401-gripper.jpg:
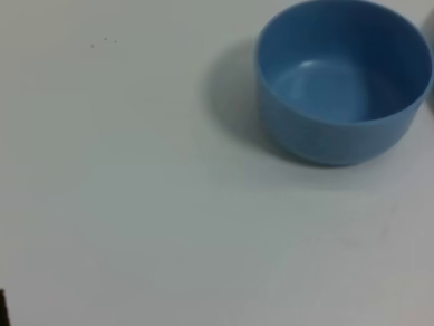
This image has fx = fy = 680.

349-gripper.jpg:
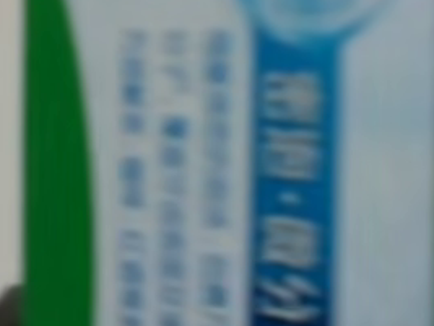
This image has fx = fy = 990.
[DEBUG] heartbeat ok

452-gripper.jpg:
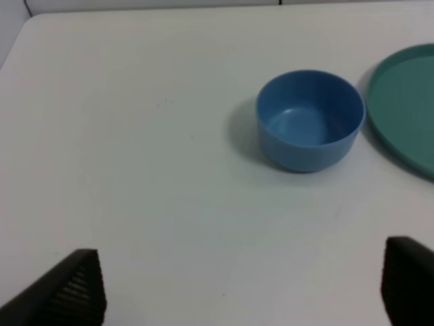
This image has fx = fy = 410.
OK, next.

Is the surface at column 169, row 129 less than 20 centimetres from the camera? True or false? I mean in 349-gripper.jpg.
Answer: True
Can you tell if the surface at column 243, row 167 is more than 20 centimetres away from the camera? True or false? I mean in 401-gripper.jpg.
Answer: True
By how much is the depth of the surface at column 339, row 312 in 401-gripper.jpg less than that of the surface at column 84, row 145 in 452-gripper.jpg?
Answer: 9.7 centimetres
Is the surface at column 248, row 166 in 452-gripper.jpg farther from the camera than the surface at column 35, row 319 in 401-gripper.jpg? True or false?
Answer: True
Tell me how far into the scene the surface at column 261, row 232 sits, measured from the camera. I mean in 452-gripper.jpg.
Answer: 39.3 centimetres
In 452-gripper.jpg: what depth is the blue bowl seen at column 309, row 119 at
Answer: 47.9 centimetres
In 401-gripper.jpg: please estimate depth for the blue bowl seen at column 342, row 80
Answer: 48.0 centimetres
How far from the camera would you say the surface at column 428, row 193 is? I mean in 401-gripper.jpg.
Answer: 43.1 centimetres
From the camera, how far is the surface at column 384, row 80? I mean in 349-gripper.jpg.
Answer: 7.6 centimetres
